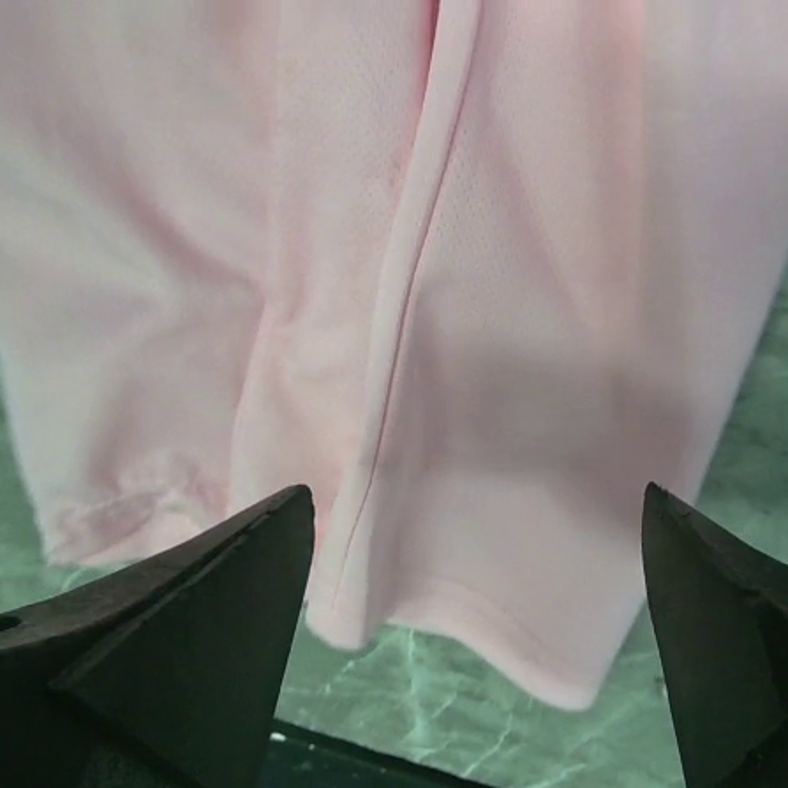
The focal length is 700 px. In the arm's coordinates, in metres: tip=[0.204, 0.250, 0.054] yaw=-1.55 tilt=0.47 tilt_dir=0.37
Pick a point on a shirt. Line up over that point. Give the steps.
Shirt: pixel (503, 353)
Where the gripper would land: (502, 436)
Offset right in the image ≈ 0.000 m
Offset up in the image ≈ 0.023 m
Image right, in the arm's axes = (cos(yaw), sin(yaw)) = (cos(-1.55), sin(-1.55)) = (0.021, -1.000)
Image up, in the arm's axes = (-sin(yaw), cos(yaw)) = (1.000, 0.021)
Move = offset right * image right + offset up * image up = 0.000 * (0.021, -1.000) + 0.023 * (1.000, 0.021) = (0.023, 0.000) m
Goal = tip + move = (0.204, 0.250) + (0.023, 0.000) = (0.227, 0.250) m
Length of the move = sqrt(0.023^2 + 0.000^2) = 0.023 m
Lined up before the move (within 0.02 m)? 0.023 >= 0.02, so no
